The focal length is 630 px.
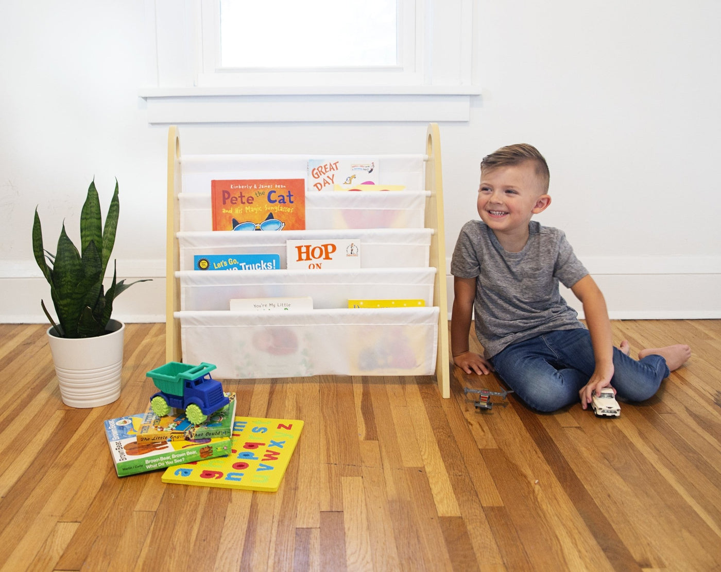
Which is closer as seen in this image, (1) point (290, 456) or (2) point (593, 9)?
(1) point (290, 456)

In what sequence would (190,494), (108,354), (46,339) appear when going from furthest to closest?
(46,339)
(108,354)
(190,494)

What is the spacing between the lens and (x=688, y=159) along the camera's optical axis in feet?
6.82

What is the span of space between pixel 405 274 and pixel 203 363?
51cm

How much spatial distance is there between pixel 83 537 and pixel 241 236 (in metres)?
0.75

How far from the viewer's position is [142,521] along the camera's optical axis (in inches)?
39.7

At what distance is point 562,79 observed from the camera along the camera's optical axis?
6.54 ft

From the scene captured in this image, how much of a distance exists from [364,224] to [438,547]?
83cm

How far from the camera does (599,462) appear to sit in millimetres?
1195

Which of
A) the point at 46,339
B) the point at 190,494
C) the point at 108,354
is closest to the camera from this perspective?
the point at 190,494

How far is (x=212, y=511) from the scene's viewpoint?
1.04m

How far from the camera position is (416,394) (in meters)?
1.51

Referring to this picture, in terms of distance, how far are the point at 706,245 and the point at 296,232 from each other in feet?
4.84

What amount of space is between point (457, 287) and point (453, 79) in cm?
72

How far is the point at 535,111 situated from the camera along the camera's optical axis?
6.59 ft

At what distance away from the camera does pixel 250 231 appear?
1.50 meters

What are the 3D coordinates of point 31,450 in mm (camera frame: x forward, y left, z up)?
(1229, 643, -321)

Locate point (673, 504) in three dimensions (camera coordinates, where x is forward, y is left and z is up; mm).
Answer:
(1061, -528, -367)

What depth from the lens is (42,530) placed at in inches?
38.7

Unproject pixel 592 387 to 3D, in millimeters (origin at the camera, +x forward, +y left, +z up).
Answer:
(1419, -523, -228)

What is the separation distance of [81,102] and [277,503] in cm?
149

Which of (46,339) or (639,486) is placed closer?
(639,486)

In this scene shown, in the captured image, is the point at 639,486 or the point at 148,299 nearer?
the point at 639,486
